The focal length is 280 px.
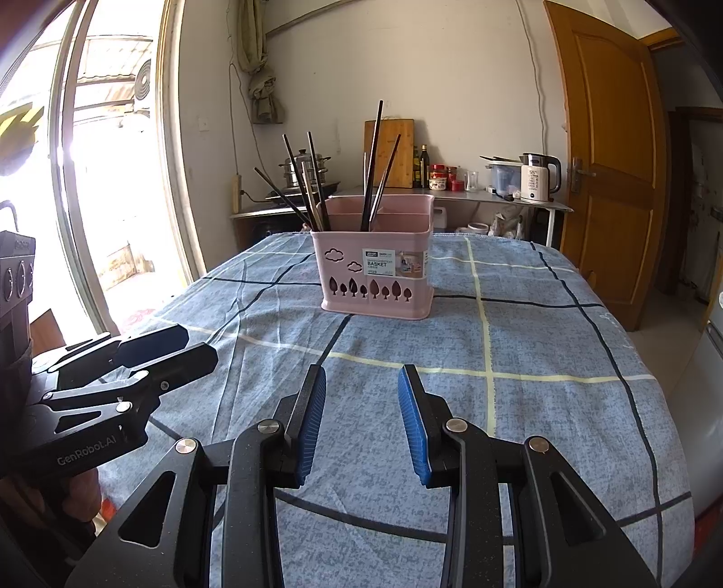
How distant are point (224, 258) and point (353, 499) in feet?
5.328

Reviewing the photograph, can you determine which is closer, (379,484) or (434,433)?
(434,433)

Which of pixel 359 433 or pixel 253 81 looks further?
pixel 253 81

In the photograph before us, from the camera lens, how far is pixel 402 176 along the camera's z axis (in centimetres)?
151.4

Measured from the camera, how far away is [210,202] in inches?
52.02

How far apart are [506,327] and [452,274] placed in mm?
162

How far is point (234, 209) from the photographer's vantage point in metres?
1.481

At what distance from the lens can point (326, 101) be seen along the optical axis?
145.9cm

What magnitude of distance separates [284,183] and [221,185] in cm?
54.6

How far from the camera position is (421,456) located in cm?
7.2

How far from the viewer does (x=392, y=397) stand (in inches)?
9.21

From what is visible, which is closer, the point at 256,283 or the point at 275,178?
the point at 256,283

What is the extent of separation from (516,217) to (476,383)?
1488 mm

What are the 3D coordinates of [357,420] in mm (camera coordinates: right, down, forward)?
(-2, 96, 216)

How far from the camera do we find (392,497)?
0.152m

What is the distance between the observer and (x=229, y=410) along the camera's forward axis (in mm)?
227

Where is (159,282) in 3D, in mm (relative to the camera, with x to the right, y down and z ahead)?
(-2205, -231, 2483)

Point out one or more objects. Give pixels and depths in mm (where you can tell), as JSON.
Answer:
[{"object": "blue checked tablecloth", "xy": [542, 344], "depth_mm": 263}, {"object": "pink plastic basket", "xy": [377, 272], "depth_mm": 333}, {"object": "bright glass door", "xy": [91, 181]}]
